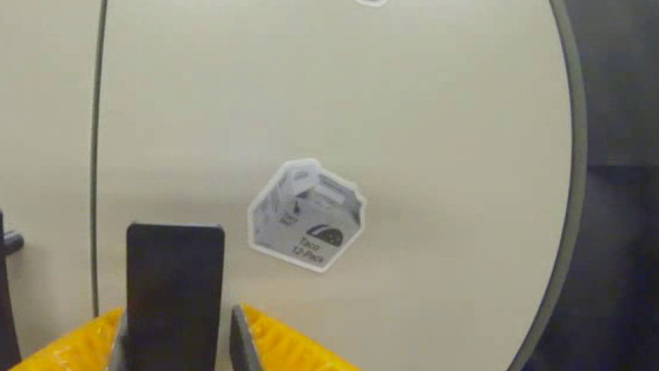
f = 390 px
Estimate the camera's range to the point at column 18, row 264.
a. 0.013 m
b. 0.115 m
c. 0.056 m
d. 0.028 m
b. 0.115 m
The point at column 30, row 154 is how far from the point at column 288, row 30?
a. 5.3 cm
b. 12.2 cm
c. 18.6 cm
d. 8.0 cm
b. 12.2 cm
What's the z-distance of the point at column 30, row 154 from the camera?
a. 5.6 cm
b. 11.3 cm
b. 11.3 cm
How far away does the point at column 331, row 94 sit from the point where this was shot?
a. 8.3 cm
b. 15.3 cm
b. 15.3 cm
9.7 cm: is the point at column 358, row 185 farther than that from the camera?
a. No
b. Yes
b. Yes
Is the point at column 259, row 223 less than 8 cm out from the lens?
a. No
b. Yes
a. No
